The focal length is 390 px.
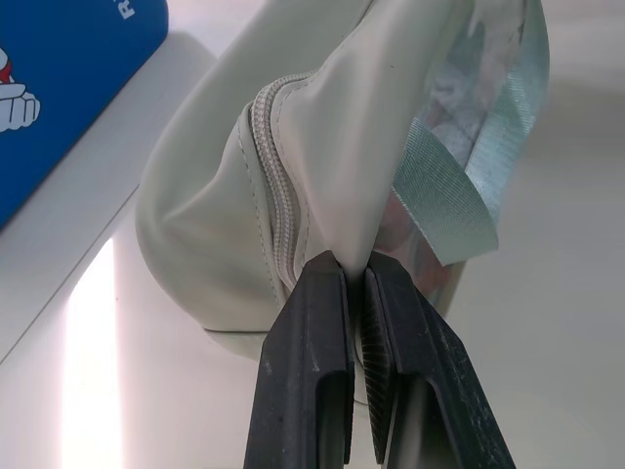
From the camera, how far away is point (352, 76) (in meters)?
0.093

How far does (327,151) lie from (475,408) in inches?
2.35

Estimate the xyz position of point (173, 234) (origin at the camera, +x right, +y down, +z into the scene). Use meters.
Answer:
(-0.043, -0.001, 0.118)

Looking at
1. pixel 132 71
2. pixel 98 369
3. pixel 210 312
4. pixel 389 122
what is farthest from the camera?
pixel 132 71

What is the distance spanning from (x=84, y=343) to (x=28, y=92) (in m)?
0.218

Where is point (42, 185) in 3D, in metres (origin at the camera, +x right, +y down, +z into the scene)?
(-0.243, -0.046, 0.343)

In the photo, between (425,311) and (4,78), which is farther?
(4,78)

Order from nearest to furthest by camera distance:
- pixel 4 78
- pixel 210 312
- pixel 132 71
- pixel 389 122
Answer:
1. pixel 389 122
2. pixel 210 312
3. pixel 4 78
4. pixel 132 71

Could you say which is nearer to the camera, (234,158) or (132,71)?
(234,158)

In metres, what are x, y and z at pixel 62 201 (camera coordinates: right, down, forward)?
(-0.214, -0.030, 0.326)

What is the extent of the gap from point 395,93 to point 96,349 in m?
0.245

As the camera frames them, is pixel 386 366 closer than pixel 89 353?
Yes

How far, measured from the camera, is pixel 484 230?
129 millimetres

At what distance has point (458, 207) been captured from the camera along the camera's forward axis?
117 mm

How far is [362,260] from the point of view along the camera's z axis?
0.087 meters

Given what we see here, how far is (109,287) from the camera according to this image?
0.878 ft

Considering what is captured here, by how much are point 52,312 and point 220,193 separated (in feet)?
0.765

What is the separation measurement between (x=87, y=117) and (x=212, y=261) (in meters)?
0.332

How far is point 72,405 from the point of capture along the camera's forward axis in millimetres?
226

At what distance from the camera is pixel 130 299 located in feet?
0.851

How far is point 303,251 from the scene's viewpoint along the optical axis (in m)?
0.105

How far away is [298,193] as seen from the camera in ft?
0.320

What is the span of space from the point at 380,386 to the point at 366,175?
0.141 ft
